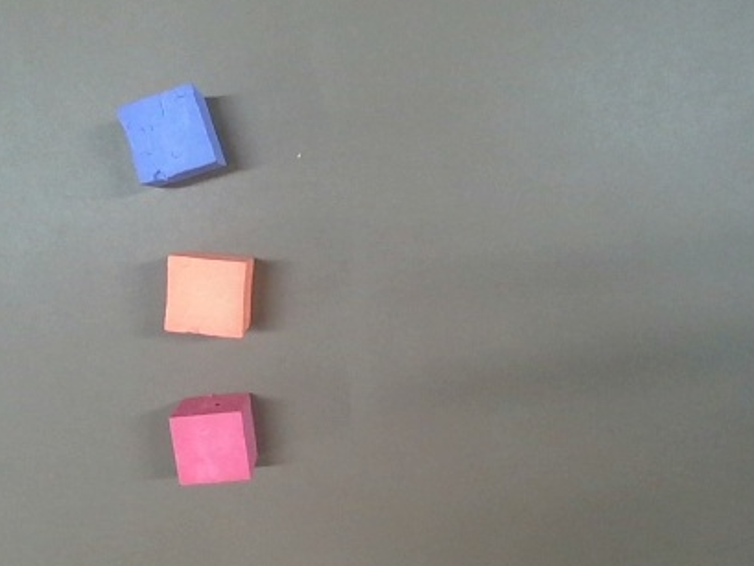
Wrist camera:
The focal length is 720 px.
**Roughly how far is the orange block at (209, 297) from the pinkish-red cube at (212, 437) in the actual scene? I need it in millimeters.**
Around 114 mm.

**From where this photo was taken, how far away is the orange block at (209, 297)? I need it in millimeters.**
Around 559 mm.

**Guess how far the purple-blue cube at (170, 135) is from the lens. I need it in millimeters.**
Around 533 mm.

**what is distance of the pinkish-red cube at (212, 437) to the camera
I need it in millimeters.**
Around 582 mm.

